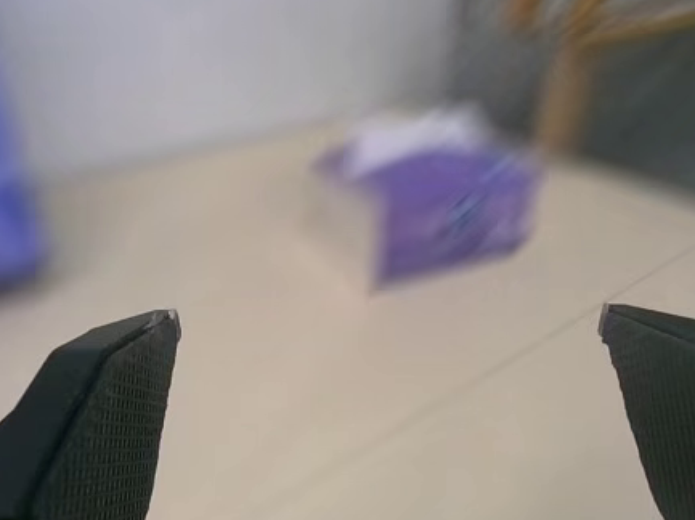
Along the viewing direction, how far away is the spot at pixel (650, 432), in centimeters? 8.9 cm
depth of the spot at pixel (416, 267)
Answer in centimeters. 40.0 cm
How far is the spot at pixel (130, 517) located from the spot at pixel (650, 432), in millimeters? 72 mm
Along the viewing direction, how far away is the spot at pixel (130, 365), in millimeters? 82 mm
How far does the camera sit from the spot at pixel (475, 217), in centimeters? 41.1 cm
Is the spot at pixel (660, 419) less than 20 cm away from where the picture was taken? yes
